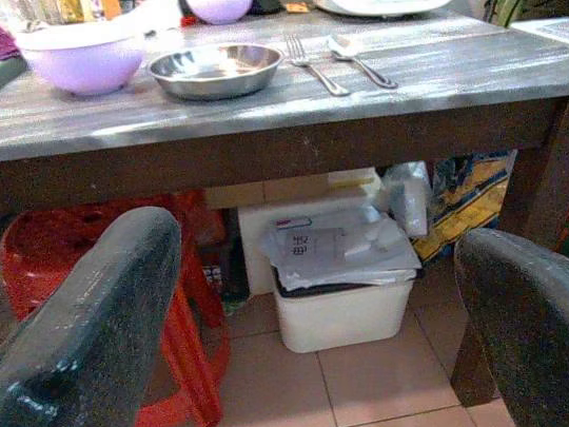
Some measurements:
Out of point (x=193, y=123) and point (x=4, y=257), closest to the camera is point (x=193, y=123).
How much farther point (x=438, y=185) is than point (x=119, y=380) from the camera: 96.4 cm.
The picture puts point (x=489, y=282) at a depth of 8.7 cm.
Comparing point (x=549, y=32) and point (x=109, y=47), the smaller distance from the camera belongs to point (x=109, y=47).
